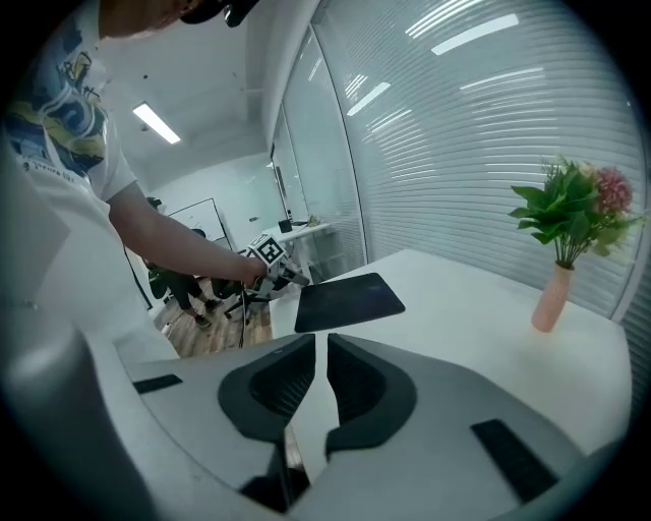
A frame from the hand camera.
Operator: I'd like the distance from the camera to the point at (355, 332). Report lengths in meters.
Robot: 0.300 m
Operator: Of the point at (446, 210) and the point at (464, 288), which lies nearer to the camera?
Robot: the point at (464, 288)
Operator: How much further from the lens than the point at (307, 245) is the point at (204, 214) in meters?
Robot: 0.467 m
Operator: How far back from the lens is the point at (353, 255) in meters?
Robot: 1.193 m
